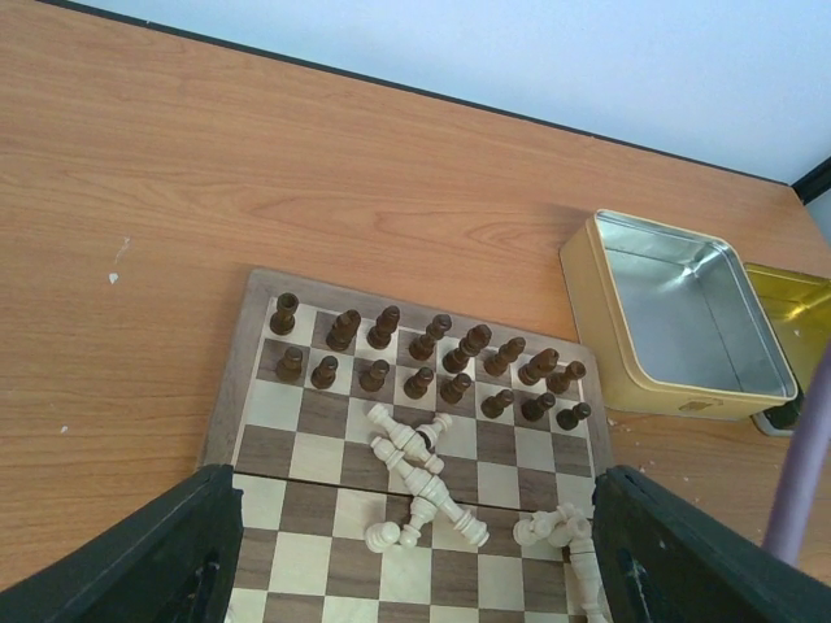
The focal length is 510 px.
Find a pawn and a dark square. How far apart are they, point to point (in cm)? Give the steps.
Pawn: at (535, 408), depth ~ 36.4 cm
Dark square: at (455, 583), depth ~ 29.9 cm
Gap in the image plane ~ 11.2 cm
Depth gap = 36.4 - 29.9 = 6.5 cm
Straight-line distance = sqrt(gap in the image plane**2 + depth gap**2) = sqrt(11.2**2 + 6.5**2) = 12.9 cm
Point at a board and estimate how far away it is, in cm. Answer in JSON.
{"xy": [316, 486], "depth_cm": 30.0}
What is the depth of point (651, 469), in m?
0.421
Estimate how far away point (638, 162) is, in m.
0.658
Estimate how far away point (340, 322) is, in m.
0.326
